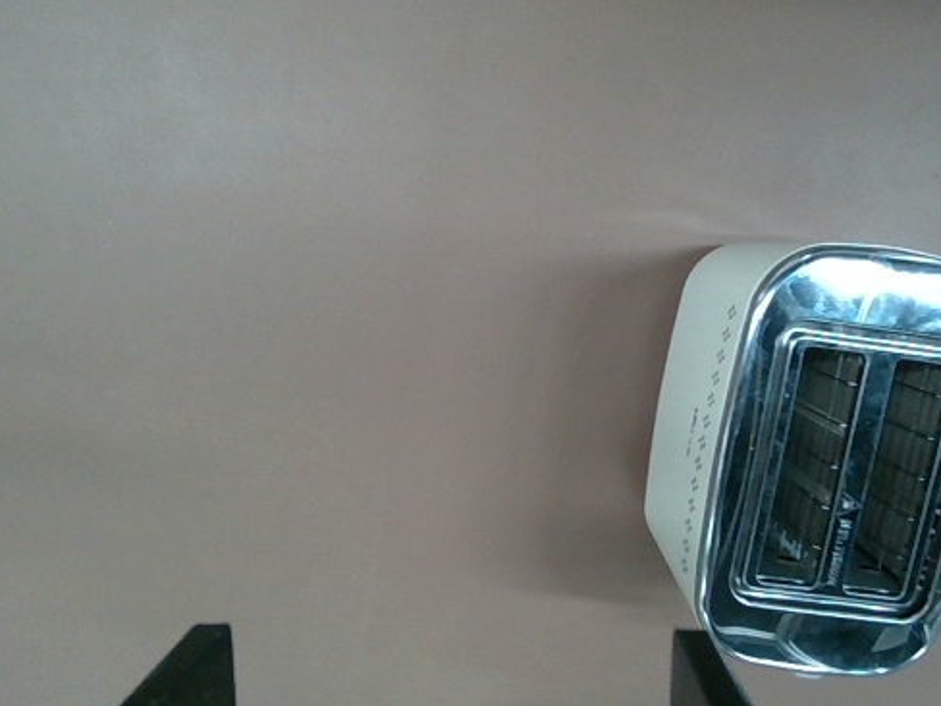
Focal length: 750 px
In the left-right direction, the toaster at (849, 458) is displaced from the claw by 8.1 inches to the right.
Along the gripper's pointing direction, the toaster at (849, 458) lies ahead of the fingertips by 9.9 inches.
